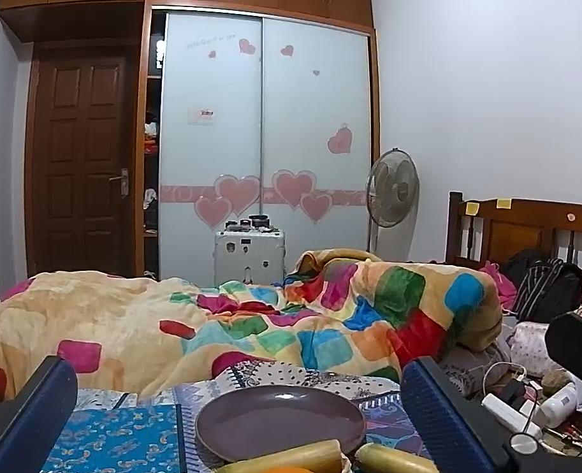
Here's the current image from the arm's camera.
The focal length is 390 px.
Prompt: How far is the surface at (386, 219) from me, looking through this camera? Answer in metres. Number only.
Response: 2.10

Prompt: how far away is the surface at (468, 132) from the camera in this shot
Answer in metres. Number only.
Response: 1.79

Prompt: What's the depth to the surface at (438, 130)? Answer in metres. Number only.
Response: 2.01

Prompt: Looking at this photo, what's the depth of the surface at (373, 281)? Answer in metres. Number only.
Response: 1.05

